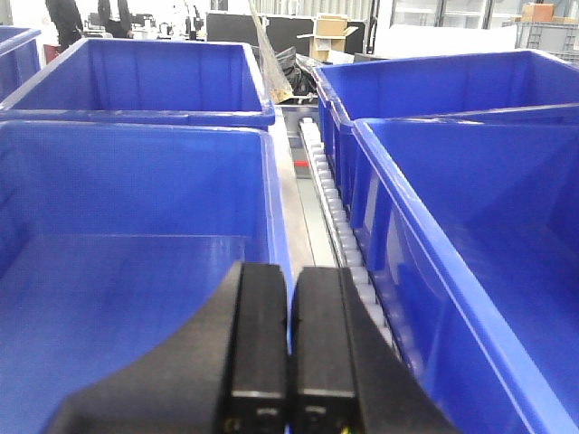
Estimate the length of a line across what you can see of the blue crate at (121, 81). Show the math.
Actual span ≈ 33.4 cm
Endpoints: (34, 78), (263, 86)
Apparent span = √((263 - 34)² + (86 - 78)²) = 229 px
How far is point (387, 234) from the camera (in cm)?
51.4
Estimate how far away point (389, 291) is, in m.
0.520
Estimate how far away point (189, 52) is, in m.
0.952
